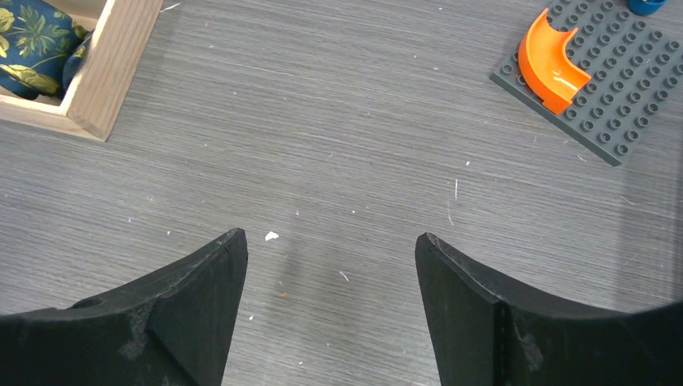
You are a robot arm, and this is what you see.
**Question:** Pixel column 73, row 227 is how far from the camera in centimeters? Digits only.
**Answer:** 28.2

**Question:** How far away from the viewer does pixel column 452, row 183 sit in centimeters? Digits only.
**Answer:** 29.2

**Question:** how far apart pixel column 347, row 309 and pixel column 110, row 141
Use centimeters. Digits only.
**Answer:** 24.3

